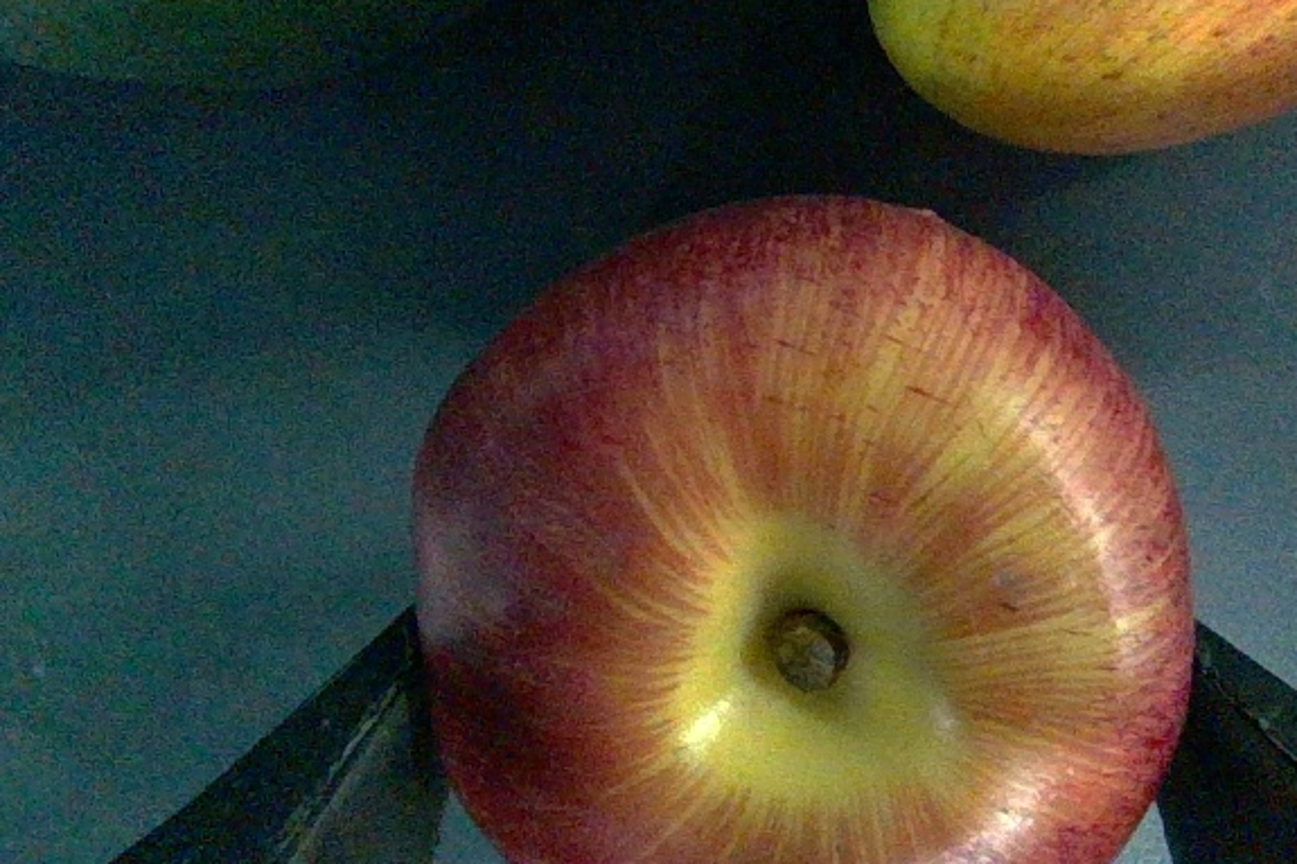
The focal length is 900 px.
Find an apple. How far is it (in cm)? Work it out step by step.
Position in the image: (804, 598)
Endpoints: (420, 572), (1187, 572)
Span in pixels = 1187 − 420 = 767 px
True span ≈ 6.6 cm
Depth = focal length × true span ÷ span in pixels = 900 × 6.6 ÷ 767 = 7.7 cm
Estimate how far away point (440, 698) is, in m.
0.078
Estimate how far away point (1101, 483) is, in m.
0.071
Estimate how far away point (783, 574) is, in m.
0.073
